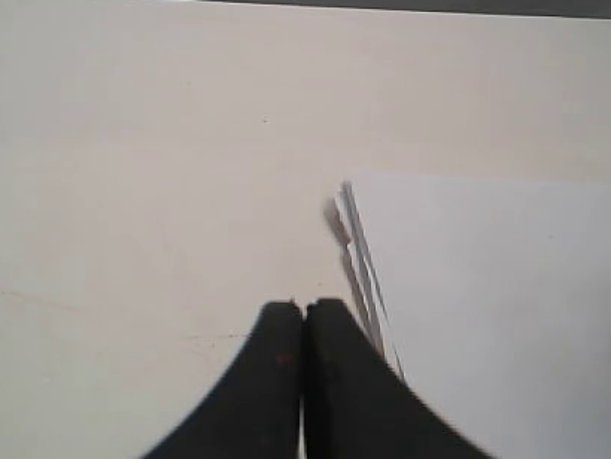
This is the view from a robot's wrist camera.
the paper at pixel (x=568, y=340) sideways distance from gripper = right 131 millimeters
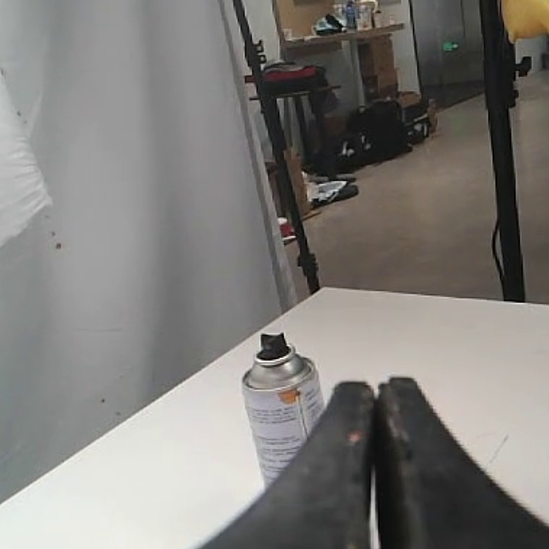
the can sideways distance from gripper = left 67 millimeters
